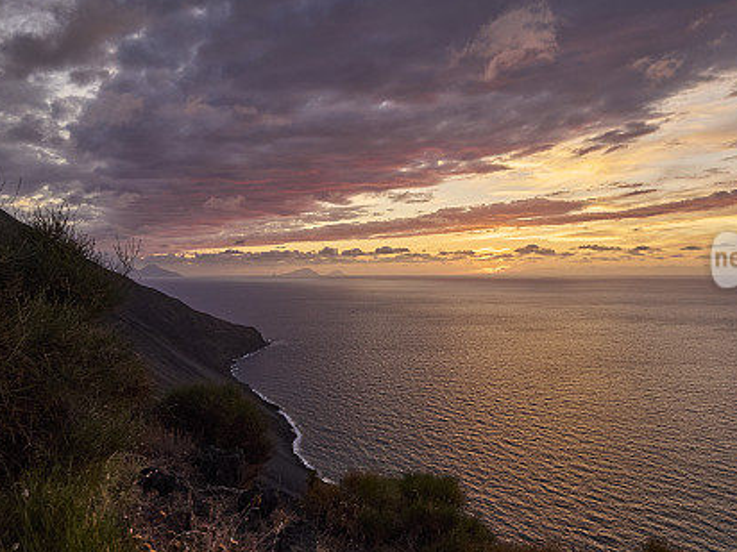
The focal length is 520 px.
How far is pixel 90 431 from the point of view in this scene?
625 cm

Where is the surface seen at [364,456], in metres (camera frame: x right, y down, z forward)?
(-0.09, 14.97, 43.34)

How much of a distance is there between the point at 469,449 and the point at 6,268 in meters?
40.9

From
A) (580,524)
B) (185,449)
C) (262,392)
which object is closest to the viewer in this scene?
(185,449)

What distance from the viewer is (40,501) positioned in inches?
185

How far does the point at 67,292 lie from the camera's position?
797 centimetres

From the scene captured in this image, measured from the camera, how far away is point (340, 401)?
62491mm

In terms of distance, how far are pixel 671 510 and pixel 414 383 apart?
40.2 meters

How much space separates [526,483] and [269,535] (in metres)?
31.9

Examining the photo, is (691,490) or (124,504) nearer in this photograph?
(124,504)

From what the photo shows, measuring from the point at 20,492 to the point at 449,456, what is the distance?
40.1 metres

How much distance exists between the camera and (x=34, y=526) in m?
4.64

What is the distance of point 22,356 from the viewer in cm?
617

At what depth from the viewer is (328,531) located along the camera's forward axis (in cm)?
1451

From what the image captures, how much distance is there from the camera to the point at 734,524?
1197 inches

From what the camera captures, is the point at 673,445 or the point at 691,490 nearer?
the point at 691,490

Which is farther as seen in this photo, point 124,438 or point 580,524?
point 580,524

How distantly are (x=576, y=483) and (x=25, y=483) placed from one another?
3793 centimetres

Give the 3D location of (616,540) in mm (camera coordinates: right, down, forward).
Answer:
(13864, 14661, 28405)

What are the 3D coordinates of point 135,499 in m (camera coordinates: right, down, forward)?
(-3.13, 3.05, 7.32)

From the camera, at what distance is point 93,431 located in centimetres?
629

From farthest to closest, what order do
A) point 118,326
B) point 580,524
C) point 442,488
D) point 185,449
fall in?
1. point 580,524
2. point 442,488
3. point 185,449
4. point 118,326

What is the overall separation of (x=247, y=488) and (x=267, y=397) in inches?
2154
